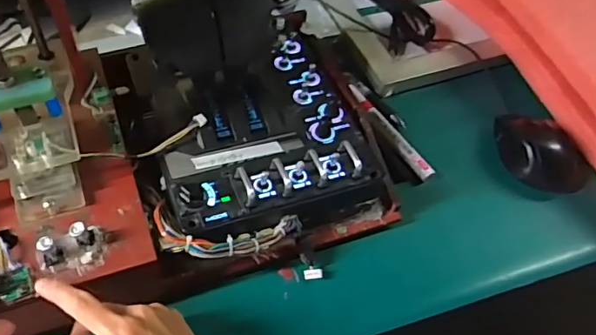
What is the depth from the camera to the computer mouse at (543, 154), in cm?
50.8
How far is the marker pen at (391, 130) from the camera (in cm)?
53.1
